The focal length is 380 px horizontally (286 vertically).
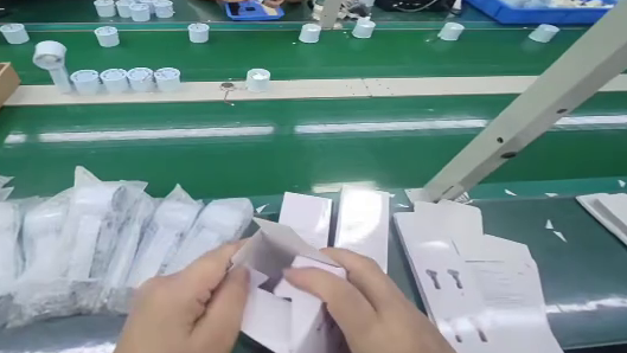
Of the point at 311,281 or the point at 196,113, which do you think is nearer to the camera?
the point at 311,281

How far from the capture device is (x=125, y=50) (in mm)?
913

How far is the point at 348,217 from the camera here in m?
0.617

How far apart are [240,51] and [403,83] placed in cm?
46.3

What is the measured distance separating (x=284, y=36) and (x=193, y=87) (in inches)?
15.75

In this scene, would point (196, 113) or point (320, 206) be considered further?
point (196, 113)

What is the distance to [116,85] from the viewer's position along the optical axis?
750mm

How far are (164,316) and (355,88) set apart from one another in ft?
2.599

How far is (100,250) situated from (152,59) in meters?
0.720

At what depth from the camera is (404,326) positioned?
0.268m

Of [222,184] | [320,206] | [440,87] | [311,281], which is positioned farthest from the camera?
[440,87]

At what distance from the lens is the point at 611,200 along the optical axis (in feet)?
2.736

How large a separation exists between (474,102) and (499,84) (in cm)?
13.1

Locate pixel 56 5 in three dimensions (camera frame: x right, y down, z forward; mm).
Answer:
(-809, -690, 943)

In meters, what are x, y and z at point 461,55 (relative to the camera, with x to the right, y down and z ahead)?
(0.503, -0.535, 1.275)

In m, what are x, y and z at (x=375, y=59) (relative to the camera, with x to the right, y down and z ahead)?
(0.208, -0.491, 1.183)

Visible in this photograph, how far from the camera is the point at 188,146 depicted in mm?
716

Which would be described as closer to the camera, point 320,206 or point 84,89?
point 320,206

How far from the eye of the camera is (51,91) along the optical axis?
73.3 cm

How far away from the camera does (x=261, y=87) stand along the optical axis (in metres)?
0.831

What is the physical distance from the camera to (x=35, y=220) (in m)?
0.523

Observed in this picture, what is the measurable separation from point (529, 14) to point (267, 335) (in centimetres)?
142.0

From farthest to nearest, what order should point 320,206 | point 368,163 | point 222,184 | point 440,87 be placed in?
point 440,87
point 368,163
point 222,184
point 320,206
